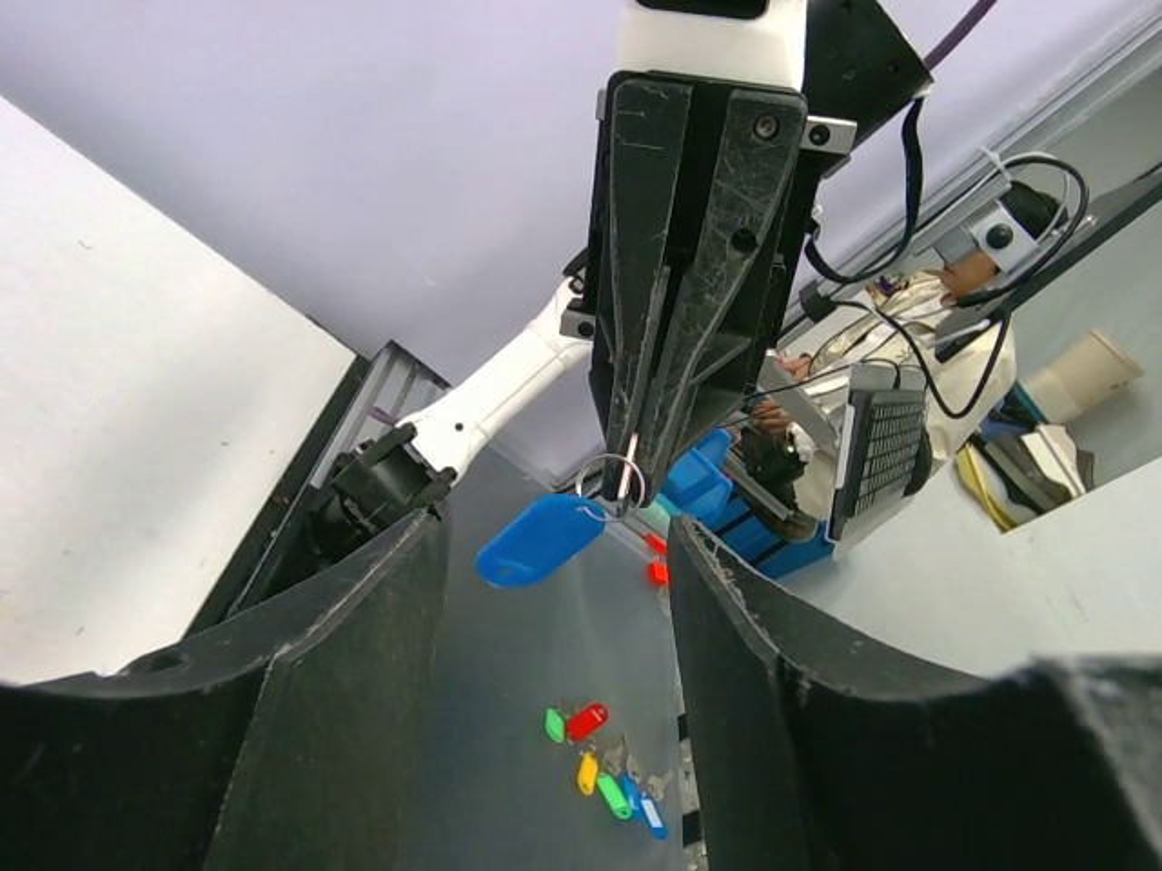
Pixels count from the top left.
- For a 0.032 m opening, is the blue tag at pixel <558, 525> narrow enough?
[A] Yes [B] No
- A
